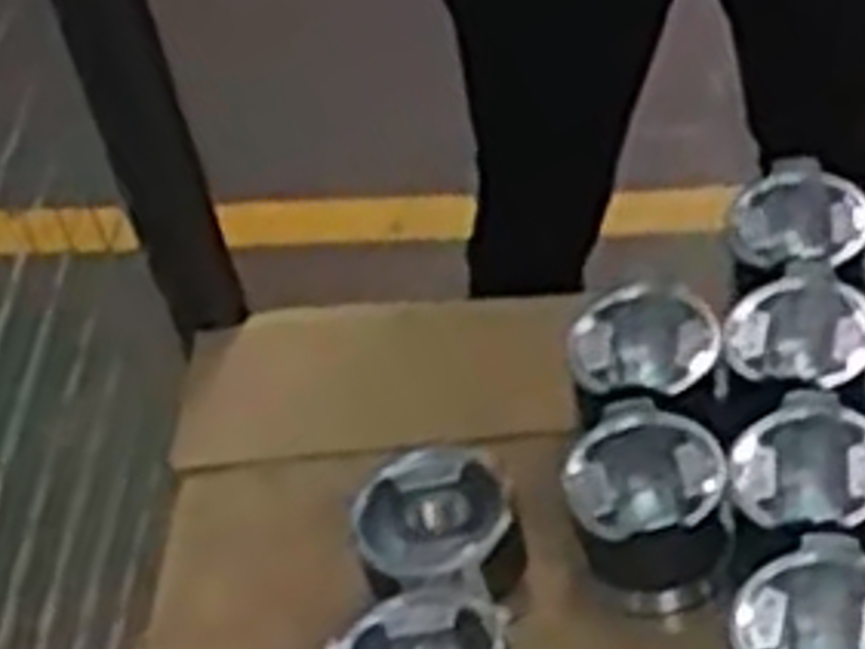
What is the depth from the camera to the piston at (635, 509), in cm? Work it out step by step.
Opposite edges: (645, 401), (645, 613)
Physical size across the line of sight ≈ 12.9 cm
Size in the image = 613 − 401 = 212 px
Focal length ≈ 1830 px
Distance from the camera = focal length × physical size ÷ size in the image = 1830 × 12.9 ÷ 212 = 111.4 cm
